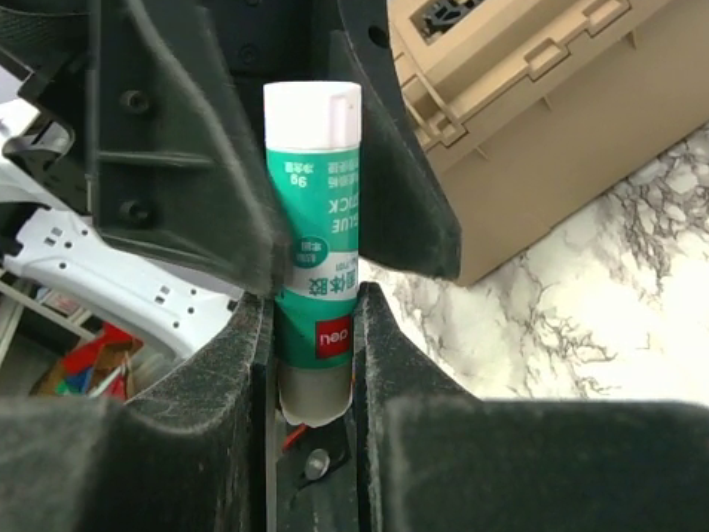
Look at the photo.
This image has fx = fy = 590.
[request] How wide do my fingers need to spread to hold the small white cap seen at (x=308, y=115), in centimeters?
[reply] That'd be about 1.3 cm.
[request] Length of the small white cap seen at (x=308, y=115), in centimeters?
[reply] Roughly 1.9 cm.
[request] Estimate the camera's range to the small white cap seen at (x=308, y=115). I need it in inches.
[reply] 4.3 in from the camera.
